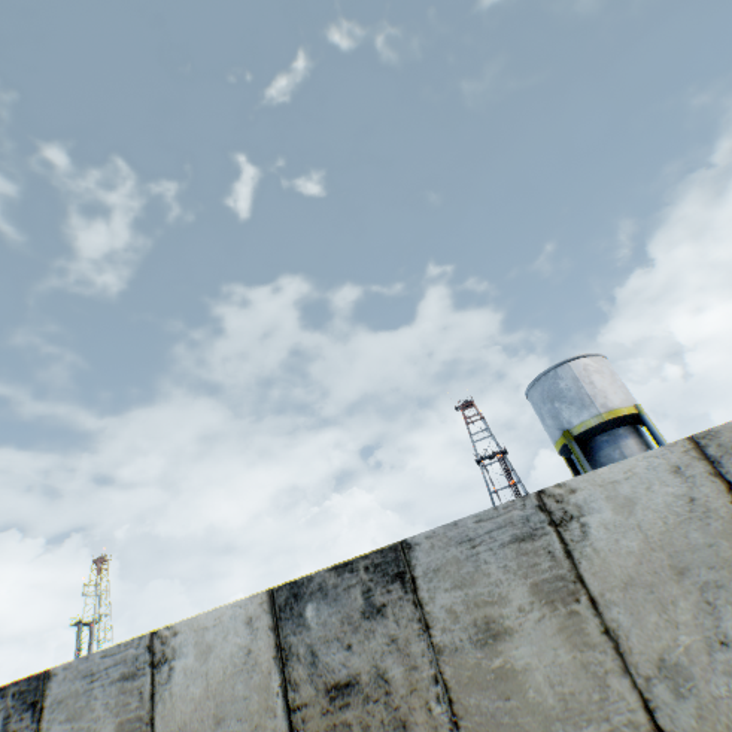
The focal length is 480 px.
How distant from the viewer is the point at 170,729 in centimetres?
402

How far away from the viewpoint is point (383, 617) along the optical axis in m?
3.92

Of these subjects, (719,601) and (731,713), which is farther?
(719,601)

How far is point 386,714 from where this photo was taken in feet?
11.9

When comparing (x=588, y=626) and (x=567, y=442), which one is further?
(x=567, y=442)

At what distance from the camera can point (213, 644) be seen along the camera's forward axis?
4227mm

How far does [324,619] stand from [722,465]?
10.8 feet

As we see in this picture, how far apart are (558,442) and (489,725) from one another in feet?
67.3

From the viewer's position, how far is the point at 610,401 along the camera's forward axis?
21.2 metres

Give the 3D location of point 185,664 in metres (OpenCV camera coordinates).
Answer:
(-1.59, 2.60, 4.23)

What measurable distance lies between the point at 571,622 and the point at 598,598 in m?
0.26

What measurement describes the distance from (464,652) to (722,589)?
179 centimetres

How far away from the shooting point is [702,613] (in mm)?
3349

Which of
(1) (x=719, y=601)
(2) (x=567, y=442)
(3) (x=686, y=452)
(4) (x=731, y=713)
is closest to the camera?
(4) (x=731, y=713)

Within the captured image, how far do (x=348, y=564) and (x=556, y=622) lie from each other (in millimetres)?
1646

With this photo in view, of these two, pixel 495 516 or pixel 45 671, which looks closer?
pixel 495 516

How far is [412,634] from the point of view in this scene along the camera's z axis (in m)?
3.81

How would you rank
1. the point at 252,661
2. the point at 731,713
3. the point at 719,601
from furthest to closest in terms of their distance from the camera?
the point at 252,661 > the point at 719,601 > the point at 731,713

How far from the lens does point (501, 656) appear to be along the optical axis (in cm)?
357

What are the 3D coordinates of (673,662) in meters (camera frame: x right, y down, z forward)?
(1.98, 1.92, 3.28)

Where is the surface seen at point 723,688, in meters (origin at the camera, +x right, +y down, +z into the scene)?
(2.21, 2.00, 3.16)

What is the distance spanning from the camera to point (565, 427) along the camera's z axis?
71.5ft

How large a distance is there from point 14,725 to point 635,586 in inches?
218
